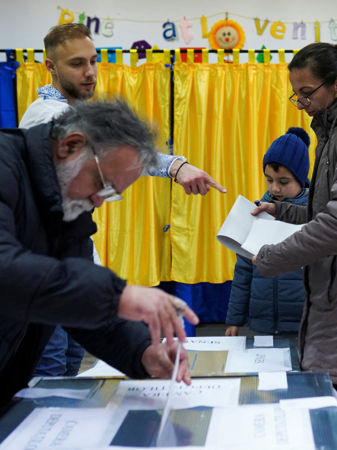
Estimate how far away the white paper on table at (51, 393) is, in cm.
98.5
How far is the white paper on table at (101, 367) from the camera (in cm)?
129.0
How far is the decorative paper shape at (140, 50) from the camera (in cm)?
432.0
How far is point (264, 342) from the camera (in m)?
1.464
